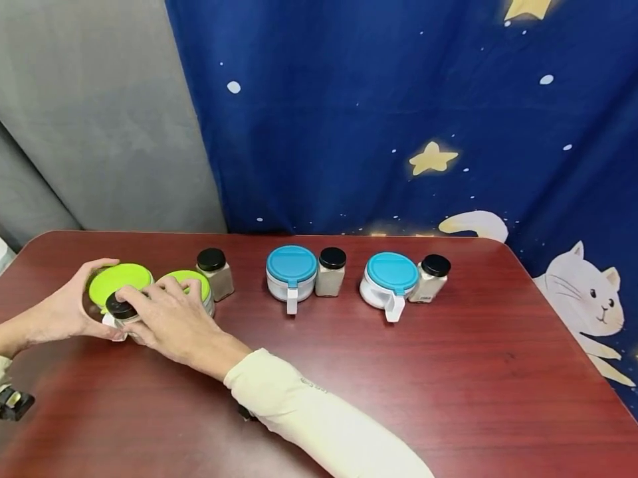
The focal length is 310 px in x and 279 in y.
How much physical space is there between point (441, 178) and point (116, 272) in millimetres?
571

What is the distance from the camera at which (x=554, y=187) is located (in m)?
0.584

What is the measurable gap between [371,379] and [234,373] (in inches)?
8.61

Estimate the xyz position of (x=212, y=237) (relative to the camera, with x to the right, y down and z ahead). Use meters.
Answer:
(-0.227, -0.004, 0.657)

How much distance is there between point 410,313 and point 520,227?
1.074 feet

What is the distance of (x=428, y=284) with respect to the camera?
531mm

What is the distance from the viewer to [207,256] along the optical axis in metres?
0.479

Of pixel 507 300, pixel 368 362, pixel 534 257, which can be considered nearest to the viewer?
pixel 368 362

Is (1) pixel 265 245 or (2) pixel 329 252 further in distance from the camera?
(1) pixel 265 245

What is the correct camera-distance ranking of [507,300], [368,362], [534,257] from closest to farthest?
[368,362], [507,300], [534,257]

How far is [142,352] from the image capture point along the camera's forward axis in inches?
17.52

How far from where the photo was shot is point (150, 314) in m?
0.354

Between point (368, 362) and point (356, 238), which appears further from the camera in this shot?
point (356, 238)

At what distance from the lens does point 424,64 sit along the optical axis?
0.417 metres

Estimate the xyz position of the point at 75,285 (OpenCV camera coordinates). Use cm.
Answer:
(-33.2, 7.1, 40.9)

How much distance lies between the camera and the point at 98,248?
0.599m

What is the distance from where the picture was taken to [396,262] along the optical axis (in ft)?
1.745

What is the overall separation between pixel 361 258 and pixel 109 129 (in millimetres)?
492

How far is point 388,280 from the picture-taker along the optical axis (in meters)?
0.510

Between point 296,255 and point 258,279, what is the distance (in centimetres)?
10.2

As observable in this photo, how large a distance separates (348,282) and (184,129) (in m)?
0.400

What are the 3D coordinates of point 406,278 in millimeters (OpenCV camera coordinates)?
(140, 71, 513)

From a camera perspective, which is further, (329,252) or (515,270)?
(515,270)
